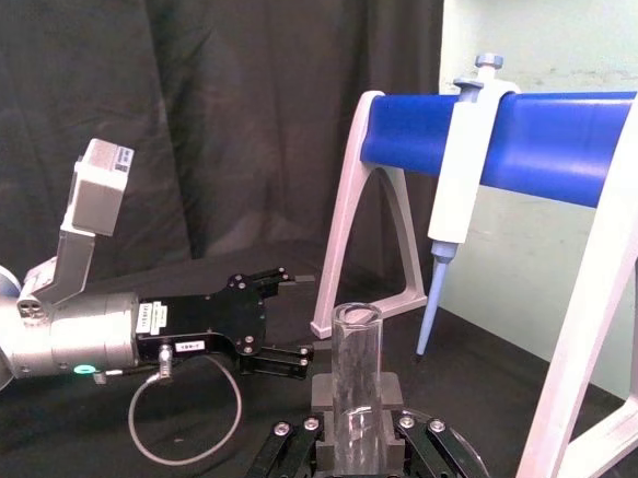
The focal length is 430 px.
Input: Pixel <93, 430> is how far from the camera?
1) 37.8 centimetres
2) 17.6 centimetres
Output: 1
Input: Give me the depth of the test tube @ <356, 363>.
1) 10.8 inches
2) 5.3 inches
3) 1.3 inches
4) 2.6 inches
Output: 2
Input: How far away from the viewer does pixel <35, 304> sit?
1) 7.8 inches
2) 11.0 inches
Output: 2
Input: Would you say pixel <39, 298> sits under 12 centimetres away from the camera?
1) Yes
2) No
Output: 2
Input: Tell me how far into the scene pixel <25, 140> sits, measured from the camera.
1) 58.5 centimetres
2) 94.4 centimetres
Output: 1
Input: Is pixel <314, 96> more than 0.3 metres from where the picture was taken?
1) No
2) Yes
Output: 2
